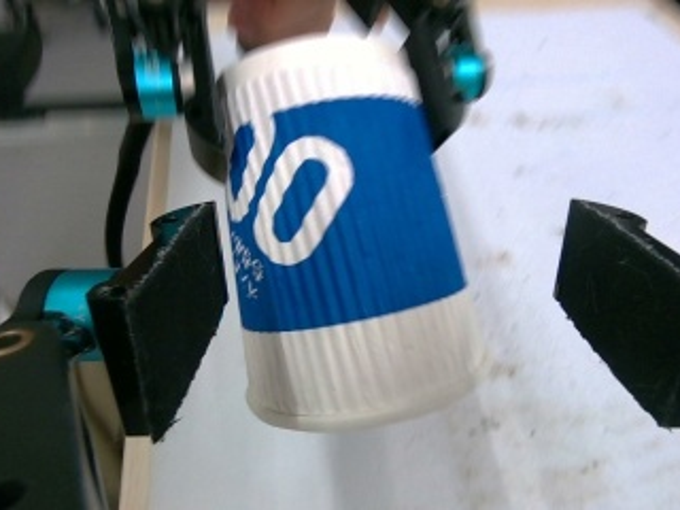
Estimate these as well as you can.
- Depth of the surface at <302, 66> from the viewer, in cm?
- 11.2 centimetres.
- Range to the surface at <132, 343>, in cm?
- 7.0 centimetres.
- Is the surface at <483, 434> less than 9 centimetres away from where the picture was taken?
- No.
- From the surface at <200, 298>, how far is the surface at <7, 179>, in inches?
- 56.2 inches.
